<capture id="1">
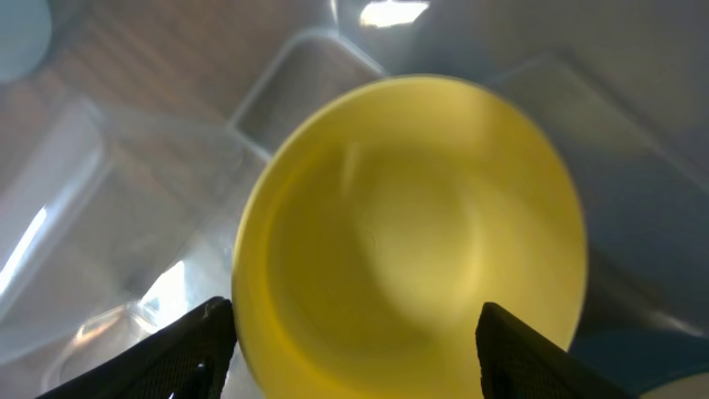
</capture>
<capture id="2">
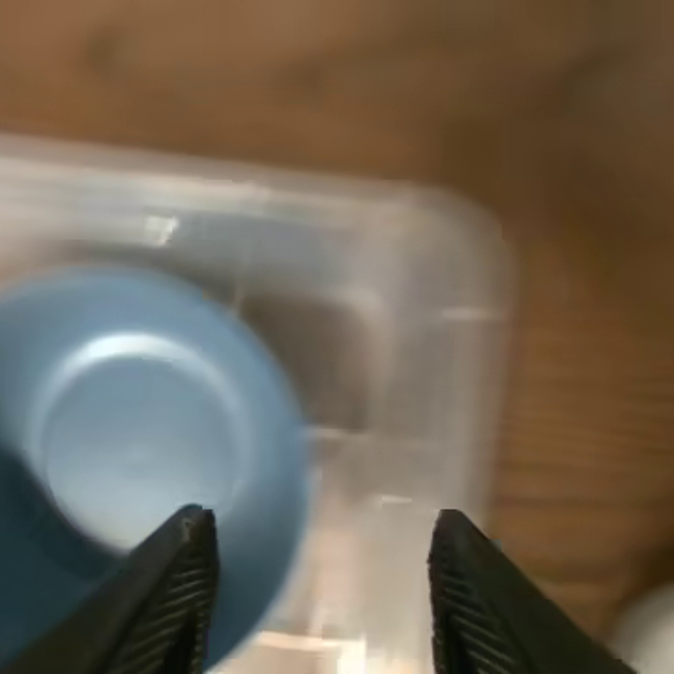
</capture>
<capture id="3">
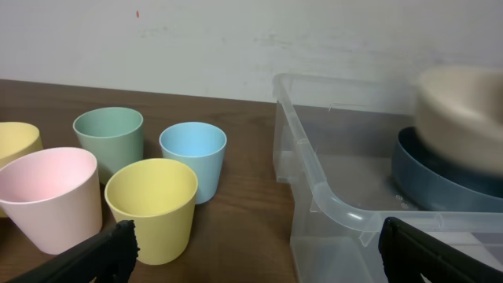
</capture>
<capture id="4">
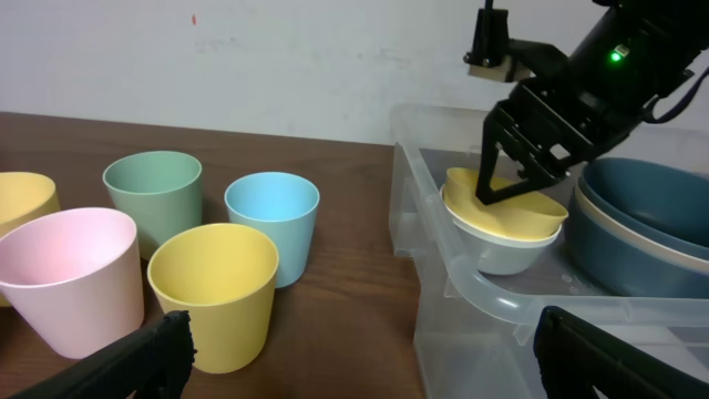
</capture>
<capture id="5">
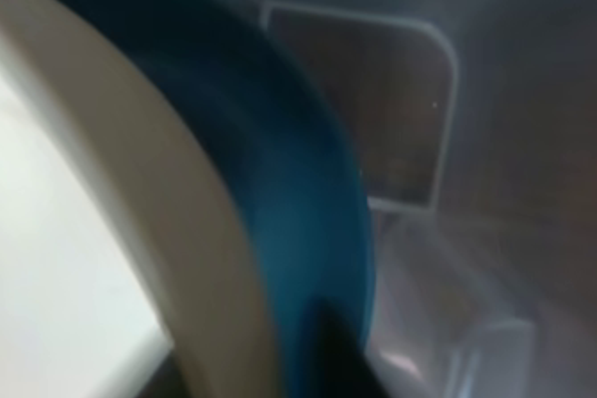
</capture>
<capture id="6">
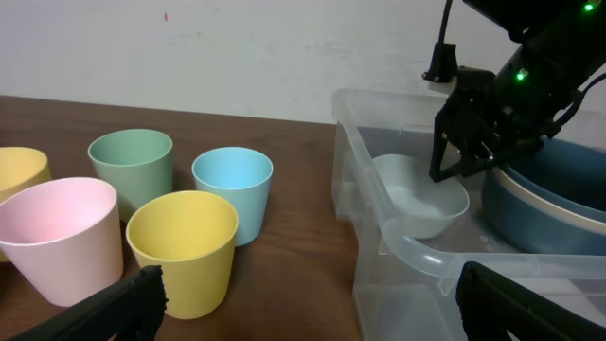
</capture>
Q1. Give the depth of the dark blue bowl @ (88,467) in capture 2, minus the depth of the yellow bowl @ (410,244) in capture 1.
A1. 14.3cm

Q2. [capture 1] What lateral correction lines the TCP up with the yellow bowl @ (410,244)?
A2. 2.4cm to the right

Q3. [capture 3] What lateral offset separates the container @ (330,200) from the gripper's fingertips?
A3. 5.1cm to the right

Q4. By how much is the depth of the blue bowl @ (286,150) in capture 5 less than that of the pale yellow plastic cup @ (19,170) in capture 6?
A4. 12.5cm

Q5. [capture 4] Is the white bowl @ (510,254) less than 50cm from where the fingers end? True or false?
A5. true

